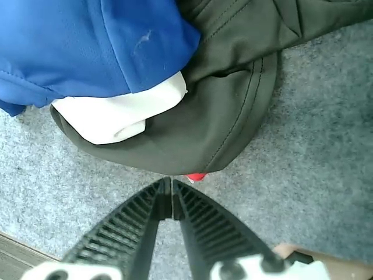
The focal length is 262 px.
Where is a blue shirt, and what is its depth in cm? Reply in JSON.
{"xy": [88, 47], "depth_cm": 14.0}
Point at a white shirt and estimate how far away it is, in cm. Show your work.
Location: (123, 114)
Opposite edges: (70, 124), (181, 99)
Span in the image = √((181 − 70)² + (124 − 99)²) = 114 px
Actual span ≈ 8.4 cm
Depth = focal length × actual span ÷ span in the image = 262 × 8.4 ÷ 114 = 19.3 cm
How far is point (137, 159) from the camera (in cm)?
19.2
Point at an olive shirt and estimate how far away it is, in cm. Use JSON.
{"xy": [233, 105], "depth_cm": 17.8}
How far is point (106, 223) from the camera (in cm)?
9.7
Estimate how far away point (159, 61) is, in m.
0.154
